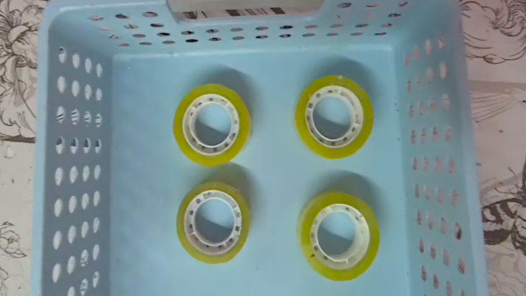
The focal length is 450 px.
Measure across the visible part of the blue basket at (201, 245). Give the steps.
Physical size ≈ 21.2 cm
Opposite edges: (34, 253), (481, 233)
Size in the image = √((481 - 34)² + (253 - 233)²) = 447 px
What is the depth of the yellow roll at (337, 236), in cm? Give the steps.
Physical size ≈ 4.8 cm
Opposite edges: (298, 236), (378, 236)
Size in the image = 378 - 298 = 80 px
Distance from the camera = focal length × physical size / size in the image = 450 × 4.8 / 80 = 27.0 cm
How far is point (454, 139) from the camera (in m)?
0.224
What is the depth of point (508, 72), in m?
0.300
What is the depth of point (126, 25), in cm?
25.5
